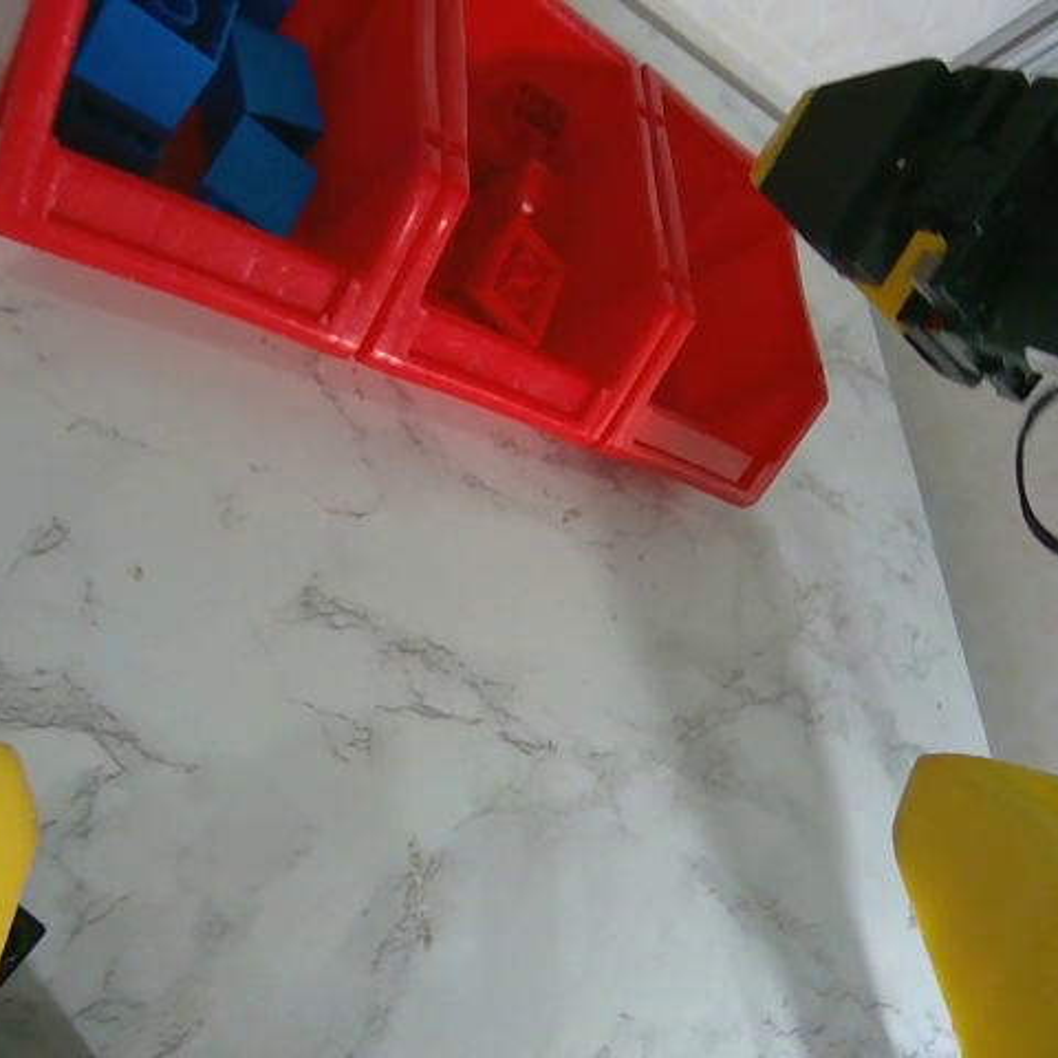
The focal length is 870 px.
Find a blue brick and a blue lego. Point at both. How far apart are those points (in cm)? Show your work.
Blue brick: at (261, 181), depth ≈ 28.7 cm
Blue lego: at (146, 56), depth ≈ 24.4 cm
Difference in the image plane ≈ 3.0 cm
Depth difference = 28.7 - 24.4 = 4.3 cm
Distance = sqrt(difference in the image plane^2 + depth difference^2) = sqrt(3.0^2 + 4.3^2) = 5.2 cm
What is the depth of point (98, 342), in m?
0.271
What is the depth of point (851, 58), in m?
0.705
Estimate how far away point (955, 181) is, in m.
0.237
